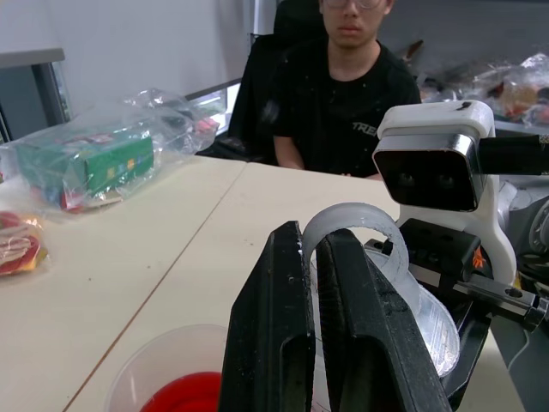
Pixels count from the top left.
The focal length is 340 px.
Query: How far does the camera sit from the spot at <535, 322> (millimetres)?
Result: 132mm
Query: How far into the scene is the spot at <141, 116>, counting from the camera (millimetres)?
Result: 637mm
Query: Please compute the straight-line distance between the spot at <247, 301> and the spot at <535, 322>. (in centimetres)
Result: 12.7cm
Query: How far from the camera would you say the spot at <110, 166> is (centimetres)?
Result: 52.8cm
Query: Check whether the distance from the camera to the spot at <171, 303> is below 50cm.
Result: yes
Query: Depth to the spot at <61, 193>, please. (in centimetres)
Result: 48.3cm
